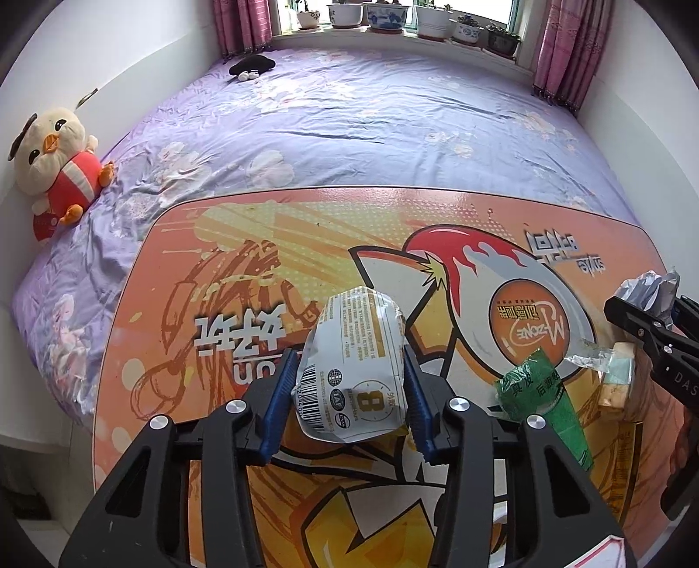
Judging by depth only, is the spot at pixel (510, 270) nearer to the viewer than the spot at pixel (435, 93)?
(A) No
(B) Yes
B
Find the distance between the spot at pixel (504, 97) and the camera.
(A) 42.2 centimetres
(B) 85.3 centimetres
B
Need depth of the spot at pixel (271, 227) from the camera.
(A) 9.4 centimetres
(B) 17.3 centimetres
B
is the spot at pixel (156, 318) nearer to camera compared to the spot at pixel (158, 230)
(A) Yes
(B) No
A
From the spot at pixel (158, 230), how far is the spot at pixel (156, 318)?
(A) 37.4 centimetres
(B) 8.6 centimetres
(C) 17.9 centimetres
B
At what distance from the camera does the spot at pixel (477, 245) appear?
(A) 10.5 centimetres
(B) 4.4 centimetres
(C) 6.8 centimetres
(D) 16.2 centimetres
D
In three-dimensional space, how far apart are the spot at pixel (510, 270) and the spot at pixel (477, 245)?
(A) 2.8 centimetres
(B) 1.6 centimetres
A
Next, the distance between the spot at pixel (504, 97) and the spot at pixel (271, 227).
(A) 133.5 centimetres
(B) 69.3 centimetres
A
